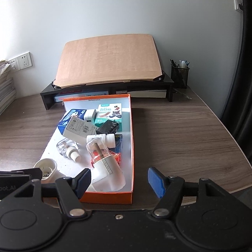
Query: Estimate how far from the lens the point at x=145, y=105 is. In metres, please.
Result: 0.48 m
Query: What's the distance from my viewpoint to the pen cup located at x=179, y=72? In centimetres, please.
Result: 56 cm
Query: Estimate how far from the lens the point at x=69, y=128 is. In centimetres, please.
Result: 29 cm
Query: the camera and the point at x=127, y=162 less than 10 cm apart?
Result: no
